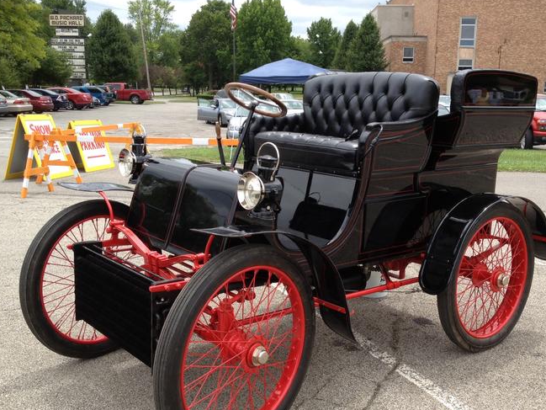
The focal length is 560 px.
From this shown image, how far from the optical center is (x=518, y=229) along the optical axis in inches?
136

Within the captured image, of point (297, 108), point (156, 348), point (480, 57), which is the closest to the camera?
point (156, 348)

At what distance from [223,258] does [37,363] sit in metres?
1.66

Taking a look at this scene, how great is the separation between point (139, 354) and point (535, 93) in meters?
2.86

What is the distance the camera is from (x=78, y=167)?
10.4m

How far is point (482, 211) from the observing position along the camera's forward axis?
318 centimetres

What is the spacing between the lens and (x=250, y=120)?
3.93 meters

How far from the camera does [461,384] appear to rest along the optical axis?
2970mm

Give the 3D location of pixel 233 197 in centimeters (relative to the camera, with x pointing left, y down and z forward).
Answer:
(20, -4, 282)

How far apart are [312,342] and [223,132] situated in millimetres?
17466

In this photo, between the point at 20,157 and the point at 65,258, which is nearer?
the point at 65,258

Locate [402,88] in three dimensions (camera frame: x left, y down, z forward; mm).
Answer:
(-911, -816, 3956)

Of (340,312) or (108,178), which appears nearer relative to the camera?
(340,312)

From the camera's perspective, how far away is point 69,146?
10.5m

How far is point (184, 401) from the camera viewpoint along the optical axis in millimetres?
2139

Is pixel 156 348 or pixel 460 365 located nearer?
pixel 156 348

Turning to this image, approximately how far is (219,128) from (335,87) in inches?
55.4

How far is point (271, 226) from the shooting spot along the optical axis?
2.57 metres

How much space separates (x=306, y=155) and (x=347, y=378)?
50.7 inches

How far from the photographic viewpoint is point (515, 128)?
356 centimetres

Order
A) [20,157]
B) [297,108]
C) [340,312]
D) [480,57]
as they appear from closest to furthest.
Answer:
[340,312], [20,157], [297,108], [480,57]

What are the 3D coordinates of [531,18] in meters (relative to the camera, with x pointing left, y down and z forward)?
(-18.55, -13.41, 40.16)

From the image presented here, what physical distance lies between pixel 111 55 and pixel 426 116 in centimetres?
5798
